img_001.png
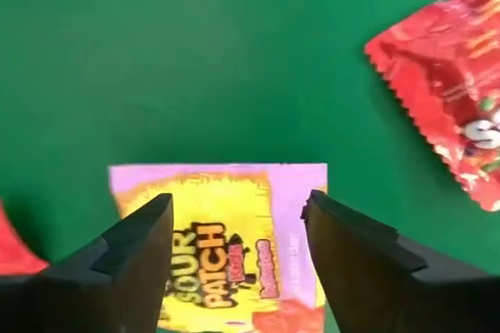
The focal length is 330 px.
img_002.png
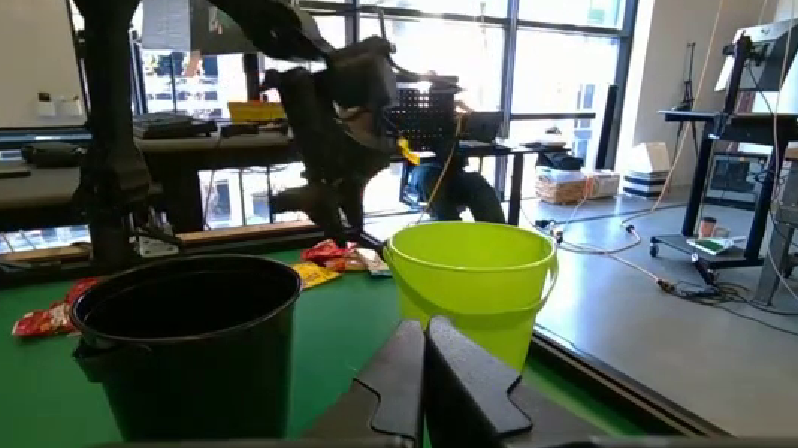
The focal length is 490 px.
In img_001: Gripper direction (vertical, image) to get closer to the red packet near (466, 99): up.
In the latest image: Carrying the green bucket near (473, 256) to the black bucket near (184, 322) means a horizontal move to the left in the frame.
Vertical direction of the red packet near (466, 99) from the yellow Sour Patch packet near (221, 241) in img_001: up
